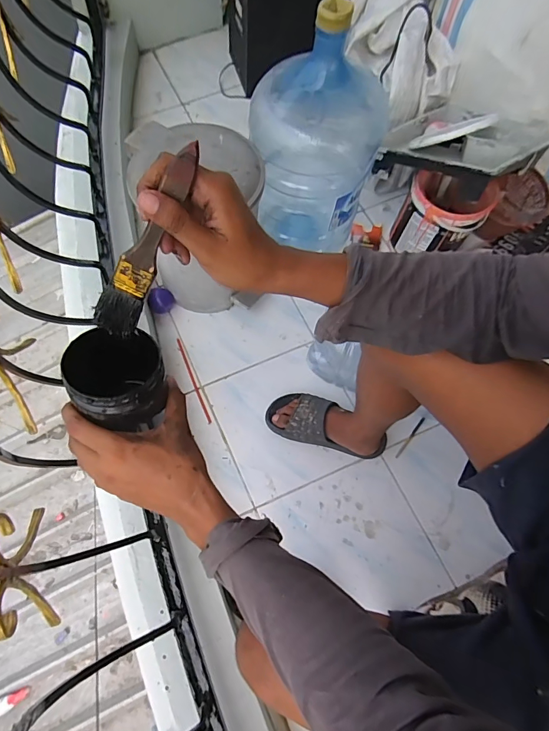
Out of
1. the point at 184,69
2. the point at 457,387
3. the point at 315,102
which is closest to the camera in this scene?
the point at 457,387

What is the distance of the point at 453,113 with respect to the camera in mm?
1104

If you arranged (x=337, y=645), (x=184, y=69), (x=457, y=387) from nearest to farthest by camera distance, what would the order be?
(x=337, y=645) → (x=457, y=387) → (x=184, y=69)

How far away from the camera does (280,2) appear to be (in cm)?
114.5

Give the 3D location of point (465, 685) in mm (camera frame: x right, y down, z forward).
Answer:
(165, 283, 346)

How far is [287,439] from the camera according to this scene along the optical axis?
2.925 feet

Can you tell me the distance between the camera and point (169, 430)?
358 mm

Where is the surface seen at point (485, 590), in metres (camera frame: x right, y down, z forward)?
(0.273, 0.301, 0.533)

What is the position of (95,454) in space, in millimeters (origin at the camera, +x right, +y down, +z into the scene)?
(-159, 81, 331)

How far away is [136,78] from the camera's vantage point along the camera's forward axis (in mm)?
1305

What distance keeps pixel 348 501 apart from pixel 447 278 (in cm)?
59.3

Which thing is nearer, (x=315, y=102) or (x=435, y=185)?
(x=315, y=102)

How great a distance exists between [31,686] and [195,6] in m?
2.57

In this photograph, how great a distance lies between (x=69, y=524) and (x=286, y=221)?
5.187 ft

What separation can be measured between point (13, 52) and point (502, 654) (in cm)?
128.6

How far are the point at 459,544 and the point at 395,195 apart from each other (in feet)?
2.98

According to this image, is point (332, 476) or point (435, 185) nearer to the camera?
point (332, 476)

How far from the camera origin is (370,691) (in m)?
0.26

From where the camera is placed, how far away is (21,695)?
4.607 ft

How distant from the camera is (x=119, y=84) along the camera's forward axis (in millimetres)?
1181

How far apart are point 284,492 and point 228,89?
124.3 cm

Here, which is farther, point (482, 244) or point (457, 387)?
point (482, 244)

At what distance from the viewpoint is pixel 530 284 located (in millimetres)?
371
